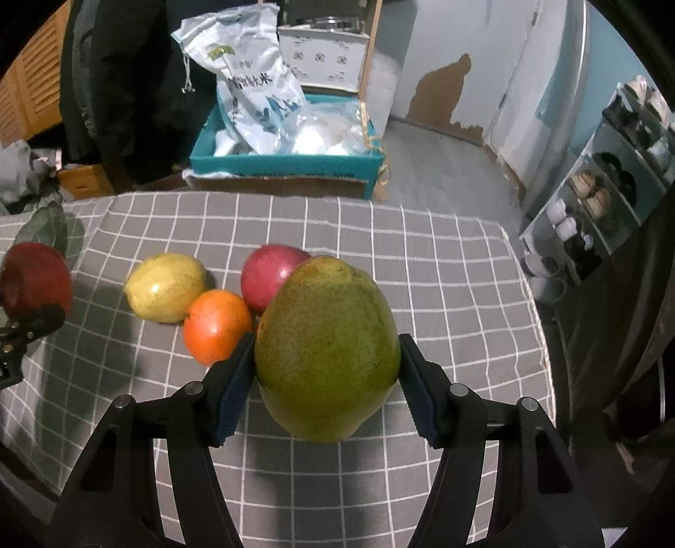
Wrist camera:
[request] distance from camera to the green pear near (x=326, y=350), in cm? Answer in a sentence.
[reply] In camera coordinates, the green pear near (x=326, y=350) has a depth of 8.2 cm.
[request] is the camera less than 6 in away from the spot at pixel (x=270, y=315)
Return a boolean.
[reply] True
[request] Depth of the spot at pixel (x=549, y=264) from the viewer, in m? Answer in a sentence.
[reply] The spot at pixel (x=549, y=264) sits 0.791 m from the camera.
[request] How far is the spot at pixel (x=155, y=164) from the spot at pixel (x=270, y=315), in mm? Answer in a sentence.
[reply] The estimated distance from the spot at pixel (x=270, y=315) to the spot at pixel (x=155, y=164) is 851 mm.
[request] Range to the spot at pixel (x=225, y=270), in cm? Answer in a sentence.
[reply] The spot at pixel (x=225, y=270) sits 26.5 cm from the camera.
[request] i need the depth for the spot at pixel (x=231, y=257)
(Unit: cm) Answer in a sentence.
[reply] The range from the camera to the spot at pixel (x=231, y=257) is 27.3 cm.
